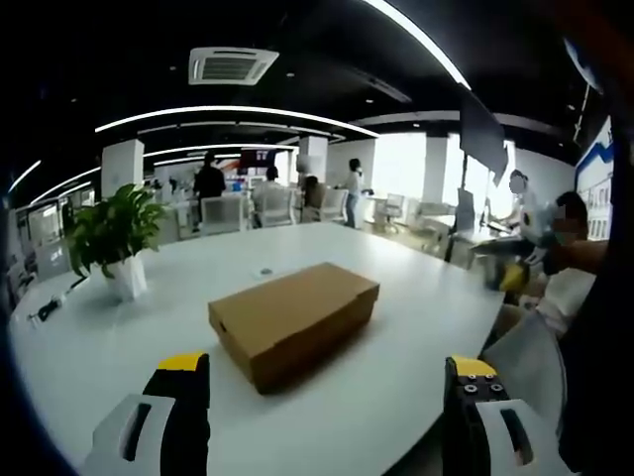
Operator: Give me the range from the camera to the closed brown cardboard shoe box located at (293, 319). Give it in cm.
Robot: 30.3
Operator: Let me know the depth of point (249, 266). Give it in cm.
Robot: 69.1
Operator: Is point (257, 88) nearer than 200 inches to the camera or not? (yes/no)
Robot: Yes
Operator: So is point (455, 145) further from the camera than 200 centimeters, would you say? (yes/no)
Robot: Yes
